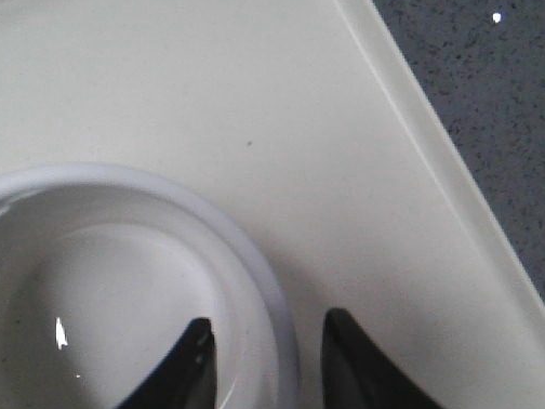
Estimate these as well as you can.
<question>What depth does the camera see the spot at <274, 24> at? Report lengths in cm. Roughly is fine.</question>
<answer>22 centimetres</answer>
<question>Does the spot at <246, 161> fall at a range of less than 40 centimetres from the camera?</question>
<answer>Yes</answer>
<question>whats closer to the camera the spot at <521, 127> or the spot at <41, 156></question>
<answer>The spot at <41, 156></answer>
